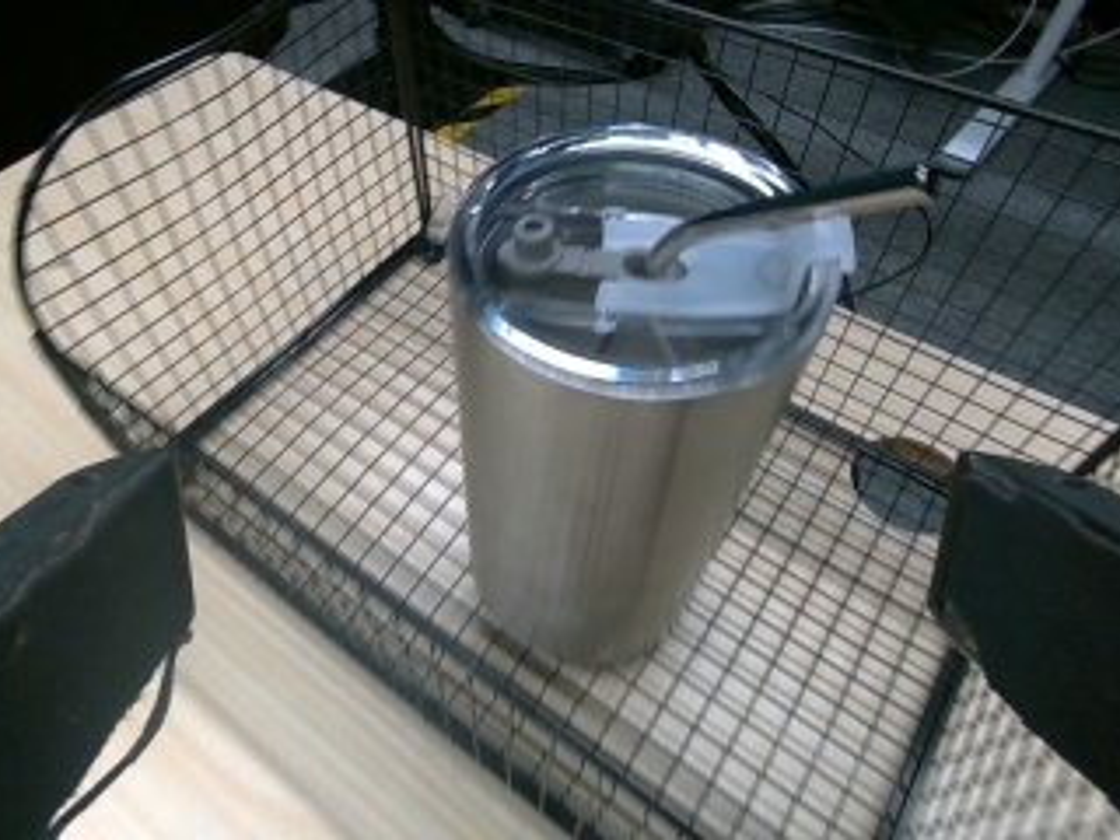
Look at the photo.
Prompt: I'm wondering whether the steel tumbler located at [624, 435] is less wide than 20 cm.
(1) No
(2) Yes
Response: 2

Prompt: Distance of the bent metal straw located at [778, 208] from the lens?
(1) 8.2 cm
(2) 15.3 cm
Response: 2

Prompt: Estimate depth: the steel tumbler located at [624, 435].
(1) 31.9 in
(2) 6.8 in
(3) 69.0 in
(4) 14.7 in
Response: 2

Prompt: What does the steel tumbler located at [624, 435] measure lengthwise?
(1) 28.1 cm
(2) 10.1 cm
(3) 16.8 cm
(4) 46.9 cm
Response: 3

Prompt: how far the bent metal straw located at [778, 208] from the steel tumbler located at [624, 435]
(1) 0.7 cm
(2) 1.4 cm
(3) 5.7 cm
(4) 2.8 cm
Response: 3

